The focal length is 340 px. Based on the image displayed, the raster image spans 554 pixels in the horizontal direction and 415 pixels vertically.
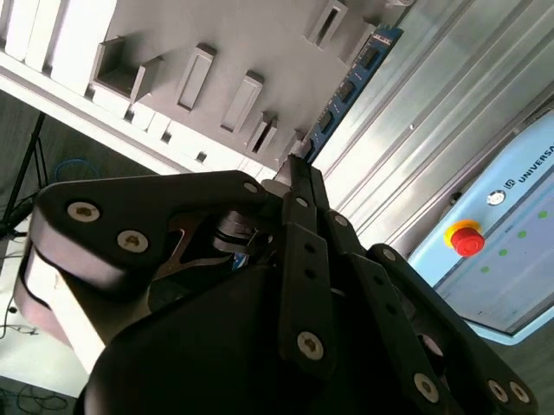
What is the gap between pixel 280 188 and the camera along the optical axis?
0.139 metres

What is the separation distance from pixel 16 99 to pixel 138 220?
1.373 metres

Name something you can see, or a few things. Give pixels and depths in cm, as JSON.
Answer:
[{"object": "grey holder plate", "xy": [260, 35], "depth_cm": 28.8}]

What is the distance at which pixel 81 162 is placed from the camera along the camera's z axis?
4.013 feet

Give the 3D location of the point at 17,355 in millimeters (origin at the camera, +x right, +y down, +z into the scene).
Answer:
(-1311, 769, 1722)

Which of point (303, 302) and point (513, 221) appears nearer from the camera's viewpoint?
point (303, 302)

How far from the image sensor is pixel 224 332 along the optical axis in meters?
0.069

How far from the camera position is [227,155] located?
354 millimetres

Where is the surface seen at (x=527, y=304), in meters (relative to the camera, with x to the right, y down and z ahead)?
(0.317, 0.126, 0.427)

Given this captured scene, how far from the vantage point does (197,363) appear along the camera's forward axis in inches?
2.39

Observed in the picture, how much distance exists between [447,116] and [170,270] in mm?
321

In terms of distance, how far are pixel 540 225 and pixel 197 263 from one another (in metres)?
0.395

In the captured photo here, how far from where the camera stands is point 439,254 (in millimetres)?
370

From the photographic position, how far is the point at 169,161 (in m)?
0.362

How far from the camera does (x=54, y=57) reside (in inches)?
12.07

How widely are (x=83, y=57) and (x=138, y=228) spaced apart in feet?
0.988

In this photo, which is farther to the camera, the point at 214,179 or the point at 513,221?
the point at 513,221

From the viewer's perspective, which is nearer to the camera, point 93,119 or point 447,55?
point 447,55
